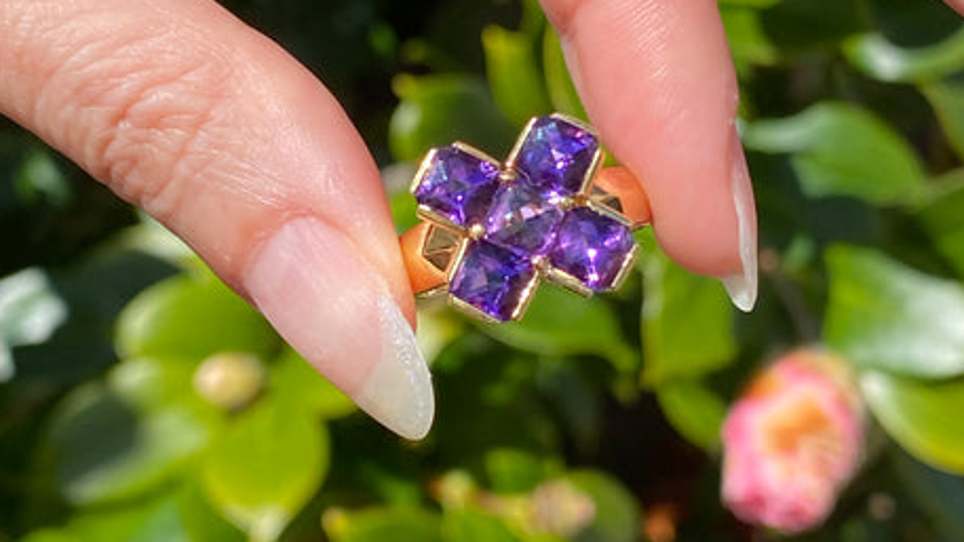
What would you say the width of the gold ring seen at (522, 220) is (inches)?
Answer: 0.8 inches.
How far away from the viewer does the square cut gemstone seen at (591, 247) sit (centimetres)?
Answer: 17.3 centimetres.
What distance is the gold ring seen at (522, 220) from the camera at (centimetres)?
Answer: 17.1 centimetres.
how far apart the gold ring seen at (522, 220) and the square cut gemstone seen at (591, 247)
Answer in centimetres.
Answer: 0.7 centimetres.
